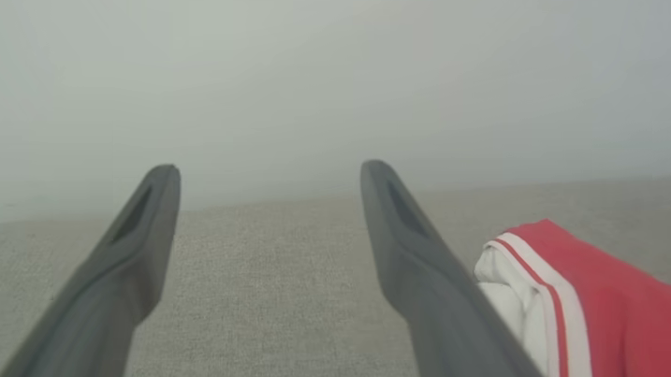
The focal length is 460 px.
- What is the direct line distance between the surface at <486, 134> and the surface at <171, 65> in cm? Answer in a sentence.
- In the real scene, the surface at <486, 134> and the surface at <171, 65> are separated by 43.7 centimetres, point to point.
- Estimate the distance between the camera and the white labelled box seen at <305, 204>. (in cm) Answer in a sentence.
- I don't see the white labelled box anywhere in the frame.
